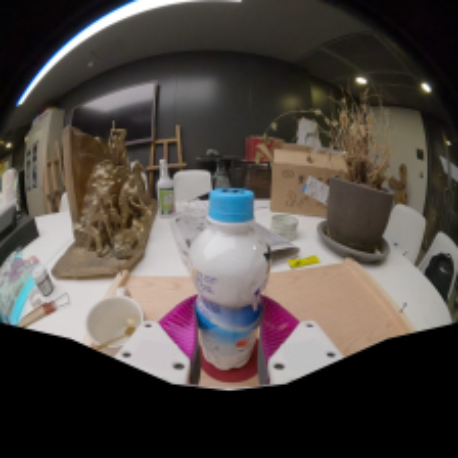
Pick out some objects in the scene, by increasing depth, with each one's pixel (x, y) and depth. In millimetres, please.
- white mug: [109, 319], 181 mm
- yellow label: [311, 260], 403 mm
- bronze sculpture: [115, 215], 405 mm
- clear spray bottle: [166, 203], 650 mm
- cardboard box: [291, 170], 677 mm
- white chair: [189, 185], 1619 mm
- black television: [131, 109], 1650 mm
- wooden easel: [154, 166], 2037 mm

